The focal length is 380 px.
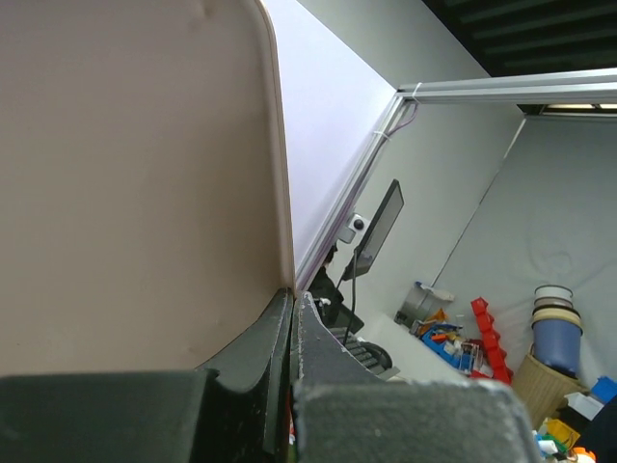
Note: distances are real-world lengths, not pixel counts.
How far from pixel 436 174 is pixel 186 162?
3.450 metres

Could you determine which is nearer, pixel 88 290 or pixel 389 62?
pixel 88 290

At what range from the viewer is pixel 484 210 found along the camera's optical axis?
3.621 meters

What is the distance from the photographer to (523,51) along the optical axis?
2.858m

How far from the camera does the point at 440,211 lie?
3.507 metres

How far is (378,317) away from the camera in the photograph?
3.570m

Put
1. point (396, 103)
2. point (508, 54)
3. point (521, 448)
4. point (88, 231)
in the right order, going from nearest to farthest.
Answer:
point (521, 448)
point (88, 231)
point (396, 103)
point (508, 54)

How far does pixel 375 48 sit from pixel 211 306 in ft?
10.074

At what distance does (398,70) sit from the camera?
2.964 metres

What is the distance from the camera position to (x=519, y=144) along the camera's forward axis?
361.5 centimetres

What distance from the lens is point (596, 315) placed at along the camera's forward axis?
256.8 centimetres

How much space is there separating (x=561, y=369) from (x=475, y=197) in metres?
1.729

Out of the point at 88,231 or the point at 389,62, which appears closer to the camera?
the point at 88,231

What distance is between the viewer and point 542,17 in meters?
2.444

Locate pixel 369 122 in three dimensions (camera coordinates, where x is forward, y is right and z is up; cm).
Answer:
(87.3, 12.8, 25.9)

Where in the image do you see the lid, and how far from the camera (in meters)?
(135, 174), 0.128 meters

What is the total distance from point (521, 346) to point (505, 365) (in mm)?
186

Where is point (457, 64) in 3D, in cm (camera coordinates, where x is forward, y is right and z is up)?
(317.1, 121.4, 144.8)
